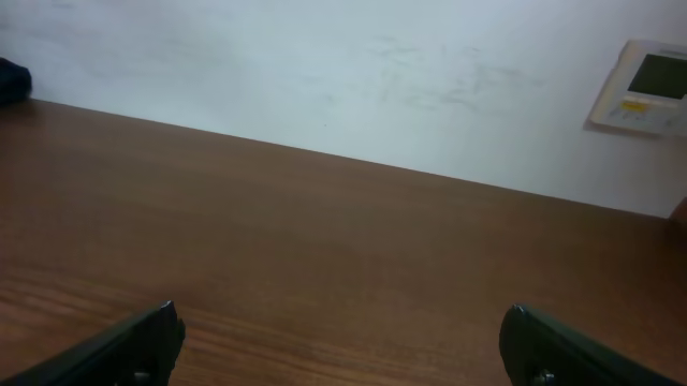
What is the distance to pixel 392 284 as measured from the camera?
1.184ft

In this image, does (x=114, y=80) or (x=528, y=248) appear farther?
(x=114, y=80)

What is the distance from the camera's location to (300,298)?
0.33m

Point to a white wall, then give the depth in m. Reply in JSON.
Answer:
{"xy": [321, 64], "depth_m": 0.562}

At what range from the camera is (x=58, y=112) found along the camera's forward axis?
61.0 centimetres

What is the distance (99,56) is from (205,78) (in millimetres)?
191

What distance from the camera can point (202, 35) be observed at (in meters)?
0.56

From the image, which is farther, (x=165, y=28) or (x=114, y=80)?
(x=114, y=80)

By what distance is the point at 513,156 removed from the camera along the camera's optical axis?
0.60 meters

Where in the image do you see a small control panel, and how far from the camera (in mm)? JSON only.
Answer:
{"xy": [642, 87], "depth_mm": 519}

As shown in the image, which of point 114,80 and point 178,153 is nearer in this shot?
point 178,153

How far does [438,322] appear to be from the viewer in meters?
0.33

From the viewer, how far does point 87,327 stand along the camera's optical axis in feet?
0.88

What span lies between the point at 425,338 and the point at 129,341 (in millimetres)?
281

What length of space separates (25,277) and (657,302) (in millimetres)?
651

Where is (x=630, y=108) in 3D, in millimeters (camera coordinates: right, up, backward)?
(450, 129, -535)

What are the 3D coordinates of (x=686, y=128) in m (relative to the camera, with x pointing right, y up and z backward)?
(0.541, 0.100, -0.541)

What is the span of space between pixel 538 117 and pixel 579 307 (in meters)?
0.32

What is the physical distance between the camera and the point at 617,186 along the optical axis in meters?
0.60
